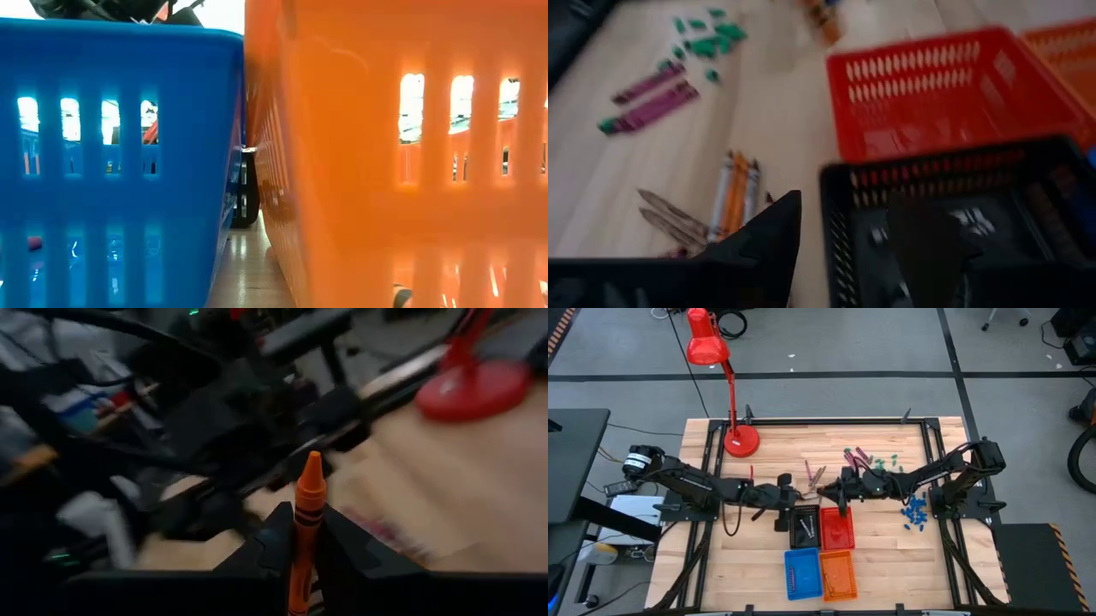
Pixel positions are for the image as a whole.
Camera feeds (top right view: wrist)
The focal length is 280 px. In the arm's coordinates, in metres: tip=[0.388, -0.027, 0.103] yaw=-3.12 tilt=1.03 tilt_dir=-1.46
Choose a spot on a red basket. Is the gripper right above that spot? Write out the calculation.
Red basket: at (950, 94)
Spot straight below the gripper: (862, 277)
Gap right in the image ≈ 0.099 m
Gap up in the image ≈ 0.159 m
Image right, in the arm's axes = (cos(yaw), sin(yaw)) = (cos(-3.12), sin(-3.12)) = (-1.000, -0.022)
Image up, in the arm's axes = (-sin(yaw), cos(yaw)) = (0.022, -1.000)
Move = gap right · image right + gap up · image up = 0.099 · (-1.000, -0.022) + 0.159 · (0.022, -1.000) = (-0.096, -0.161) m
Target = tip + move = (0.388, -0.027) + (-0.096, -0.161) = (0.292, -0.188) m
Distance to move = √((-0.096)² + (-0.161)²) = 0.187 m
Lined up (within 0.02 m)? 0.187 ≥ 0.02, so no
